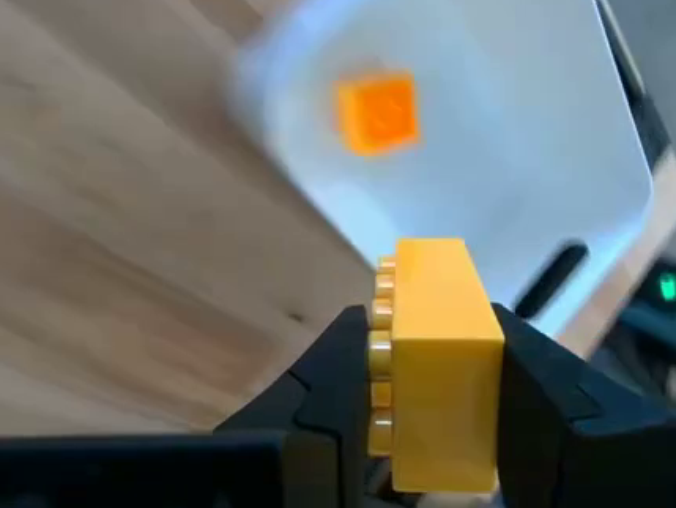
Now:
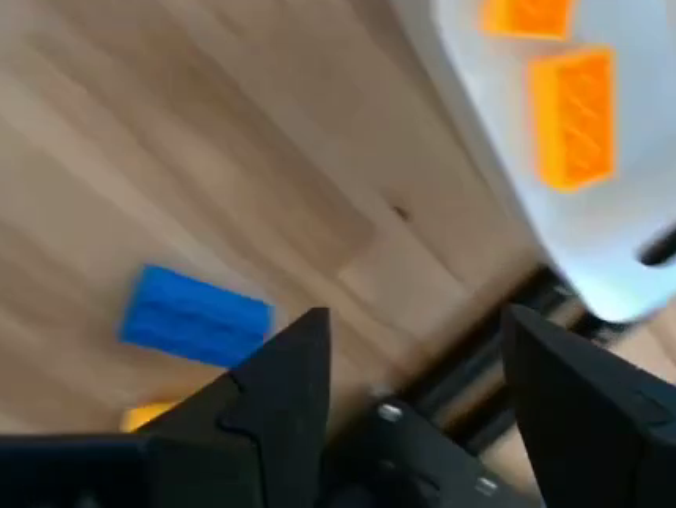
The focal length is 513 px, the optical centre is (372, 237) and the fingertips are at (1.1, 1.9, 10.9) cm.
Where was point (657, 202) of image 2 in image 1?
[514, 258]
